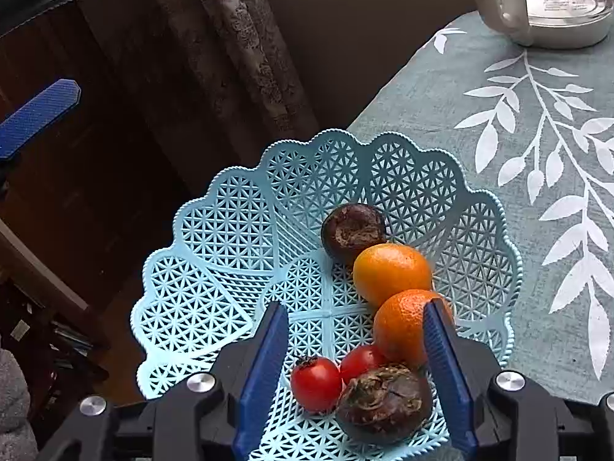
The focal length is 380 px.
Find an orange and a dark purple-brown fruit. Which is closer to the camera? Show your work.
Orange: at (384, 269), depth ≈ 19.9 cm
Dark purple-brown fruit: at (387, 402), depth ≈ 14.2 cm
Compare the depths: 14.2 < 19.9
Closer to the camera: dark purple-brown fruit
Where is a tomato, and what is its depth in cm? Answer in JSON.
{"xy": [315, 380], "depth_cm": 17.6}
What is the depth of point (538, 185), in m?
0.244
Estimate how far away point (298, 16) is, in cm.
88.4
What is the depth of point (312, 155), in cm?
26.5
